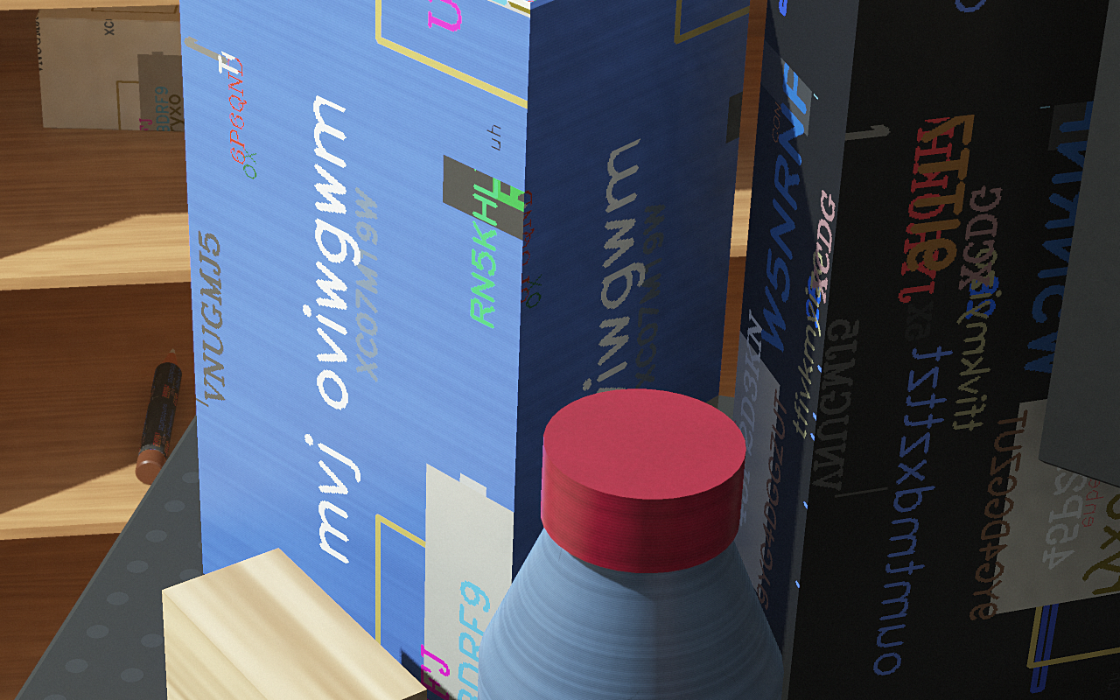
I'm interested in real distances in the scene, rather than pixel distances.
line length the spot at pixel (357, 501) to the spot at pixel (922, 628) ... 11.5 cm.
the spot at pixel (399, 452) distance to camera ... 51.2 cm.
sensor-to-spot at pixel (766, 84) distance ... 48.5 cm.
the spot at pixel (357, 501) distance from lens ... 52.8 cm.
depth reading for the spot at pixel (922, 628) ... 51.7 cm.
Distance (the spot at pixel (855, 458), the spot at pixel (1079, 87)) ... 8.1 cm.
